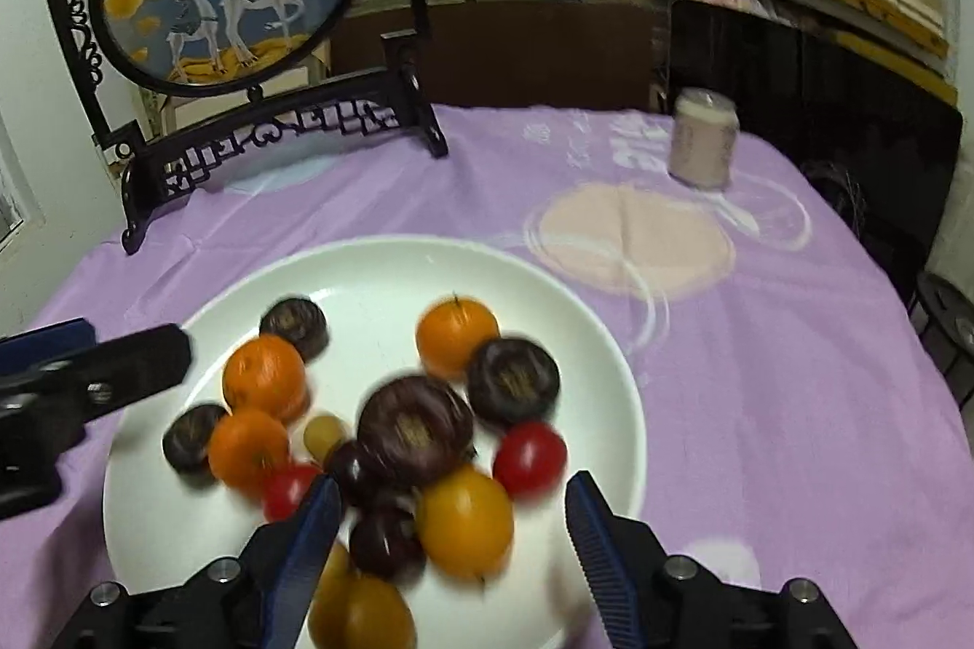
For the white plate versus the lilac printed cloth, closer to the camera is the white plate.
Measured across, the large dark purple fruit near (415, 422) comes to 39 millimeters.
